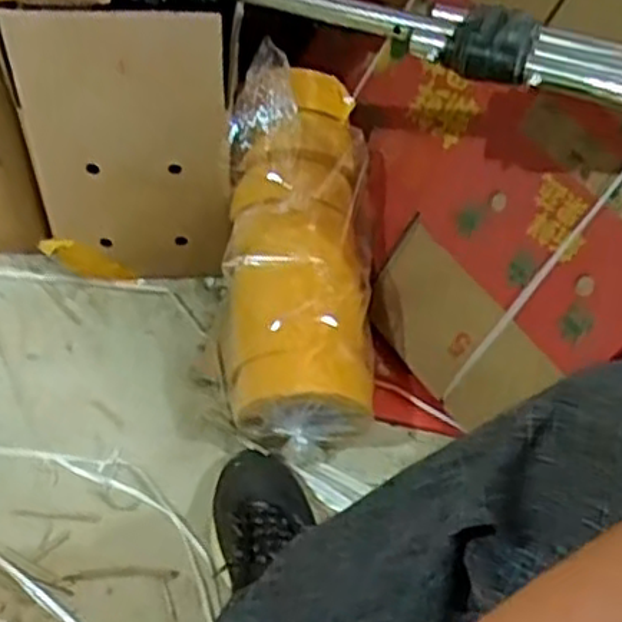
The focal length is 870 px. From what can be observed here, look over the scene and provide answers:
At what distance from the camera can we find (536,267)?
84.3 centimetres

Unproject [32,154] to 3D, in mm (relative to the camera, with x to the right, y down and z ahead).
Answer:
(-272, -152, 865)

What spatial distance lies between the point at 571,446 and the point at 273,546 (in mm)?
335

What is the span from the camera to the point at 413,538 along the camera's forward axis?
53.4 centimetres

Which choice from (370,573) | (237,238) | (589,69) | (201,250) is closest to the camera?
(370,573)

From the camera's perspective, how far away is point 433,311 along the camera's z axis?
3.011ft

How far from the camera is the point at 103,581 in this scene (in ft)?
2.578

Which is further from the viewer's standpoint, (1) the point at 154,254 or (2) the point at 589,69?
(1) the point at 154,254

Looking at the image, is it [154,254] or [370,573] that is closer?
[370,573]

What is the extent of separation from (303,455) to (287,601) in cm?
26.0

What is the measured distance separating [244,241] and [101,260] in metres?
0.191

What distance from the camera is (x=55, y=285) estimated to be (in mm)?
995

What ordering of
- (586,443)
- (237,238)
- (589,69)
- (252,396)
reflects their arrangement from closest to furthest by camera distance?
(586,443) < (589,69) < (252,396) < (237,238)

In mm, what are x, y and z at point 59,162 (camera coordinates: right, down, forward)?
(-247, -145, 870)

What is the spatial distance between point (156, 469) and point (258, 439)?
10.5cm

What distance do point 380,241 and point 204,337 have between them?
22.0 centimetres

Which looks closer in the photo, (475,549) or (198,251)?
(475,549)

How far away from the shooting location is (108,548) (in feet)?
2.644

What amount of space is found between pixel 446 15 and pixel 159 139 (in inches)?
11.53

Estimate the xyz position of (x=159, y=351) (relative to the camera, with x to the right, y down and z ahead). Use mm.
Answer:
(-162, 44, 938)

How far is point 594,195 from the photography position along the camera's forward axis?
2.637 ft

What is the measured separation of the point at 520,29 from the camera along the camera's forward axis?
2.261 feet

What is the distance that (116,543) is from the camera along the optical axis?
80.9cm
